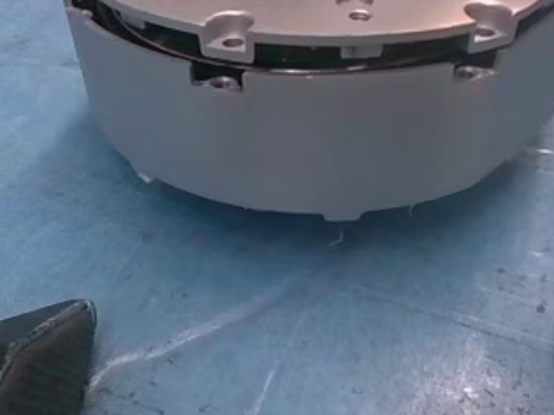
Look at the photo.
Range to the housing wall @ [328, 134] in millimetres? Answer in a sentence.
Answer:
Its depth is about 98 mm.
Please tell me the depth of the spot at pixel [452, 247] as seen from the camera. Use millimetres. Tell me briefly.
Answer:
Around 120 mm.
Tell me the depth offset from the spot at pixel [452, 55] to the spot at pixel [30, 60]. Use millimetres. Tell me briefly.
Answer:
75 mm, approximately.
Depth estimate for the spot at pixel [435, 106], please. Use millimetres. Tell me briefly.
Answer:
About 98 mm from the camera.
What's the depth to the spot at pixel [375, 407] in millimetres? Answer in a sentence.
Answer:
Its depth is about 98 mm.
Please compute the straight-line distance between the housing wall @ [328, 134] and the spot at pixel [435, 106]. Use millimetres. Answer in a sentence.
Answer:
They're about 15 mm apart.
